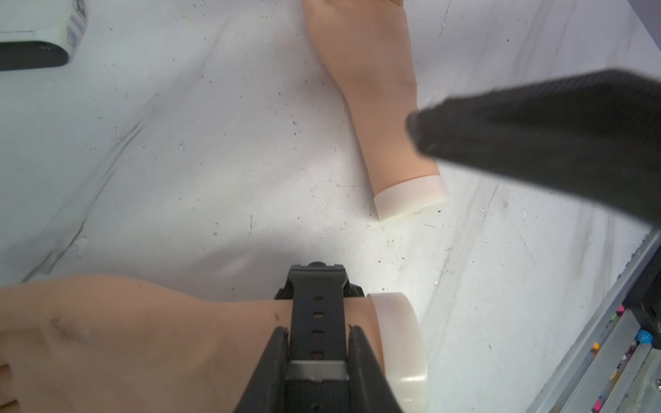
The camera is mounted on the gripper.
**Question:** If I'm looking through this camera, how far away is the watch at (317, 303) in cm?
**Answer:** I'd estimate 10.0cm.

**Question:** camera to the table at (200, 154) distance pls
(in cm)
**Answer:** Roughly 16.6cm from the viewpoint.

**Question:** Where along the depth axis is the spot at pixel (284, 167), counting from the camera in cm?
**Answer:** The spot at pixel (284, 167) sits about 18.2cm away.

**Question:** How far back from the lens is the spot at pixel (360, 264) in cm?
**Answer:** 18.7cm, roughly.

